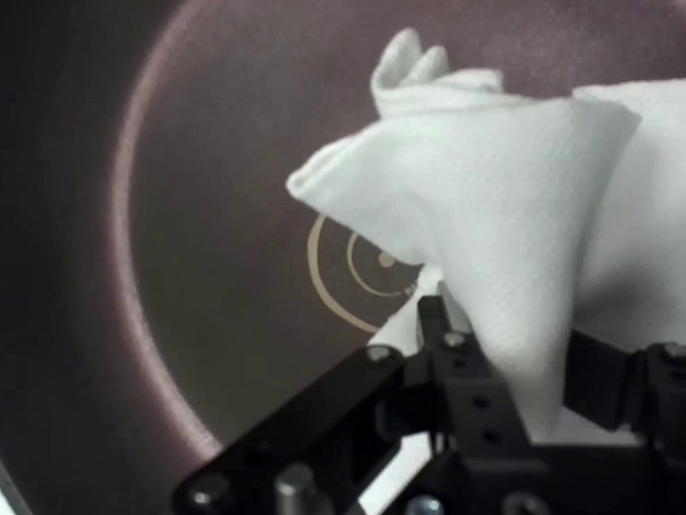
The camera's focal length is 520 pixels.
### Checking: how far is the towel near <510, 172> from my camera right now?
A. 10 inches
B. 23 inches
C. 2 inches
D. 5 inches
D

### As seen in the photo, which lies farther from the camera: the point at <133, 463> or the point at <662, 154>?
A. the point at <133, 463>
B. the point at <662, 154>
A

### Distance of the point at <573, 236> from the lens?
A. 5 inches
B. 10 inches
A

